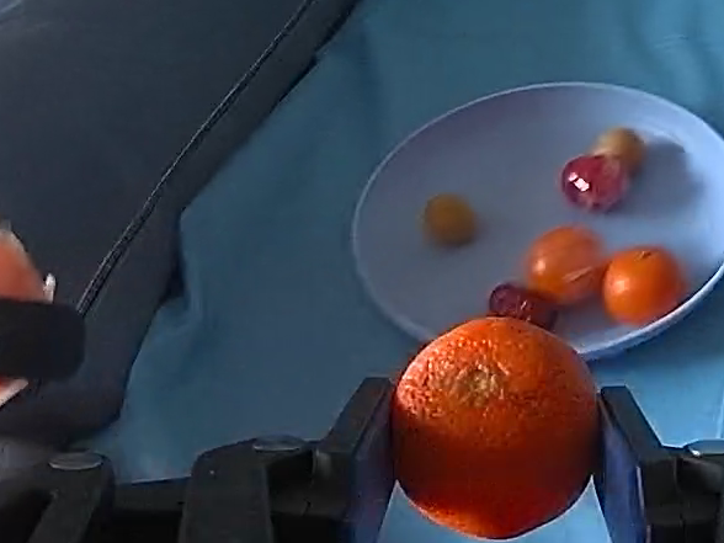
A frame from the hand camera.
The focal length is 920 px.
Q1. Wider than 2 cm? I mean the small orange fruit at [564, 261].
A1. Yes

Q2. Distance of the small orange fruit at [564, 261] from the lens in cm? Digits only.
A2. 41.9

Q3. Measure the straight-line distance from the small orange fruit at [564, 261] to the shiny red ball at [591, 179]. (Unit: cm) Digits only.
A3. 6.3

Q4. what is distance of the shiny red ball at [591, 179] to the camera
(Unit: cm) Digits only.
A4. 46.6

